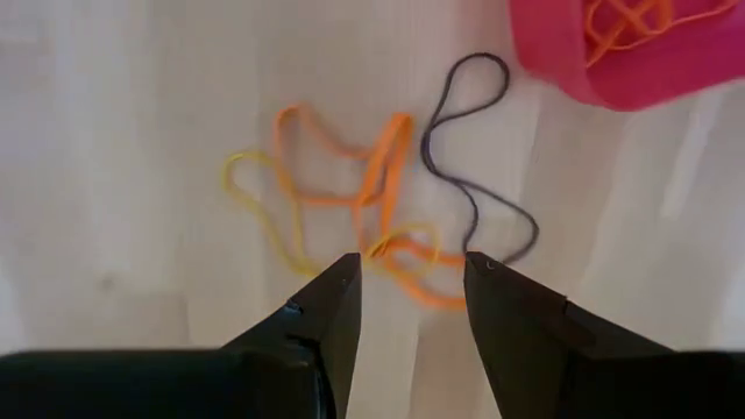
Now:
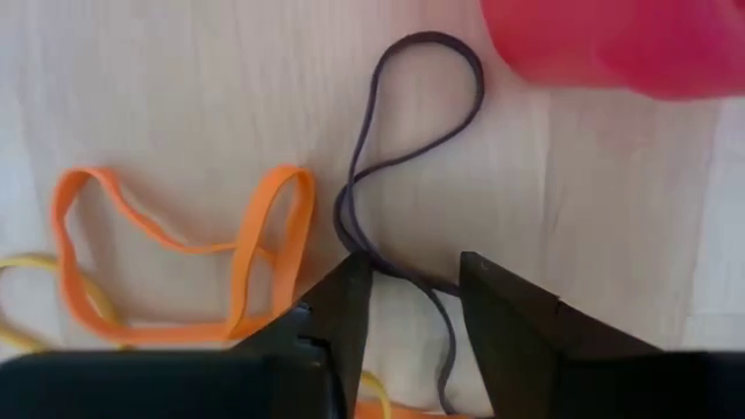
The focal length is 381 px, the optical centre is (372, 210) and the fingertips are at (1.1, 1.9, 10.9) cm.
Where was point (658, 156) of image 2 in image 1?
[594, 134]
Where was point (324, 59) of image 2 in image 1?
[427, 59]
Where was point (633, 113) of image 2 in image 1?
[584, 109]
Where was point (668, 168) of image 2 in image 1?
[599, 141]
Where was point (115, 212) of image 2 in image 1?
[304, 132]
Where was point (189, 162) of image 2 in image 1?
[347, 108]
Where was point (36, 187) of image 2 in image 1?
[261, 112]
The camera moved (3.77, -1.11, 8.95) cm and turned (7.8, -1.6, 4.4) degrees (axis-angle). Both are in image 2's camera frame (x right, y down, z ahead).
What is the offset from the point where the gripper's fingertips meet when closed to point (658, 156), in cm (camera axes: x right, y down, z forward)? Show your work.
In image 1: (594, 134)
Lens distortion: small
Corrected for the turn = (594, 134) rotated by (-7.8, 1.6, -4.4) degrees = (599, 169)
Parallax in x = 599 − 658 = -59 px
Pixels from centre = 599 − 372 = 227 px
Depth = (focal length × move right − pixels from centre × move ahead) / parallax = (381 × 3.77 − 227 × 8.95) / (-59) = (1436.37 − 2031.65) / (-59) = -595.28 / (-59) = 10.1 cm
Right of the camera = (x − centre x) × depth / focal length = (658 − 372) × 10.1 / 381 = 7.6 cm
Down from the camera = (y − centre y) × depth / focal length = (156 − 210) × 10.1 / 381 = -1.4 cm
Offset = (right, down, depth) − fingertips = (7.6, -1.4, 10.1) − (1.1, 1.9, 10.9) = (6.5, -3.3, -0.8) cm
Is that point where the fingertips would close? no
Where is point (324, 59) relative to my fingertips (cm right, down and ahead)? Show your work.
In image 1: (427, 59)
Lens distortion: small
Corrected for the turn = (427, 59) rotated by (-7.8, 1.6, -4.4) degrees = (426, 112)
Parallax in x = 426 − 324 = 102 px
Pixels from centre = 426 − 372 = 54 px
Depth = (focal length × move right − pixels from centre × move ahead) / parallax = (381 × 3.77 − 54 × 8.95) / 102 = (1436.37 − 483.3) / 102 = 953.07 / 102 = 9.3 cm
Right of the camera = (x − centre x) × depth / focal length = (324 − 372) × 9.3 / 381 = -1.2 cm
Down from the camera = (y − centre y) × depth / focal length = (59 − 210) × 9.3 / 381 = -3.7 cm
Offset = (right, down, depth) − fingertips = (-1.2, -3.7, 9.3) − (1.1, 1.9, 10.9) = (-2.3, -5.6, -1.6) cm
Is that point where the fingertips would close? no
